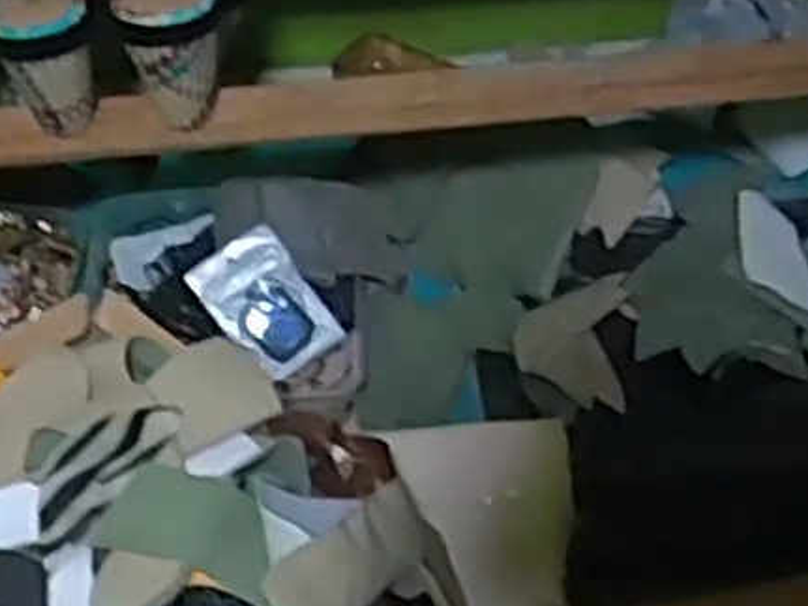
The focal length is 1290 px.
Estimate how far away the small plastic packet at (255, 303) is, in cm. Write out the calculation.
Edge pixels: (219, 247), (306, 367)
Real size ≈ 10.4 cm
Apparent size = √((306 - 219)² + (367 - 247)²) = 148 px
Distance = focal length × real size / apparent size = 1290 × 10.4 / 148 = 90.6 cm
